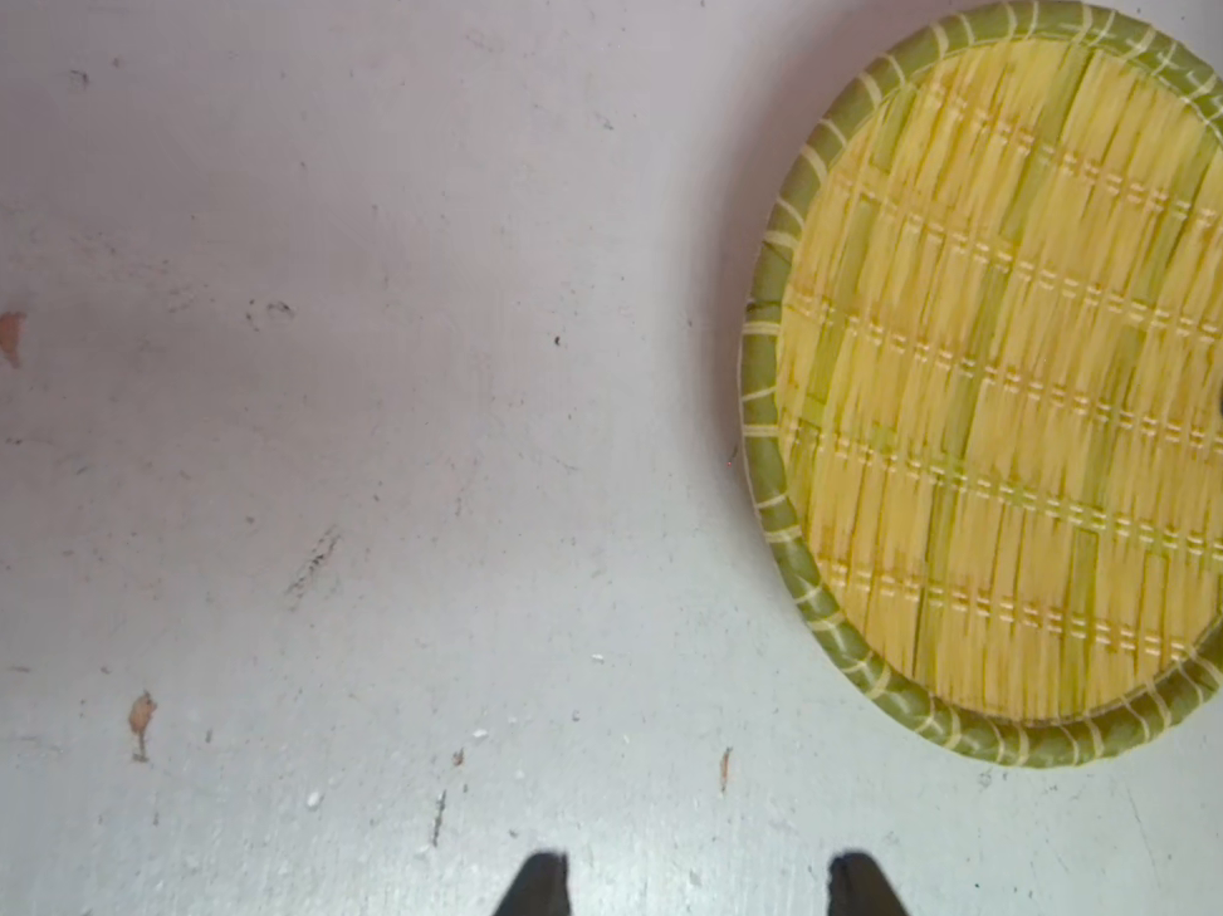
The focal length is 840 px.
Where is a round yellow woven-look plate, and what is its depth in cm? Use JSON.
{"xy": [1038, 256], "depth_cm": 22.5}
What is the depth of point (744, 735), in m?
0.207
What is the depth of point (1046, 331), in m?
0.226
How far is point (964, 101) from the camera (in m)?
0.213
